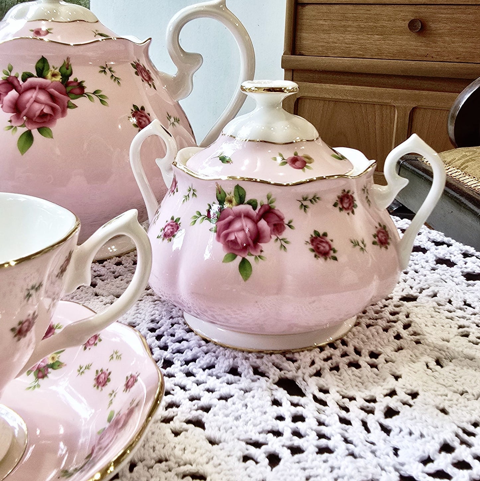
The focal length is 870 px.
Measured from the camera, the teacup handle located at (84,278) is 28.2 centimetres away.
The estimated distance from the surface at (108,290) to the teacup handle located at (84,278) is 9.1 centimetres.
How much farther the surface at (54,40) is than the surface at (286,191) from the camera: 6.6 centimetres.
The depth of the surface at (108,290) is 37.2 centimetres.
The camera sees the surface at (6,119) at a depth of 36.8 centimetres.
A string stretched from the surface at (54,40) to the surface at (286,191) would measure 13.8 centimetres.
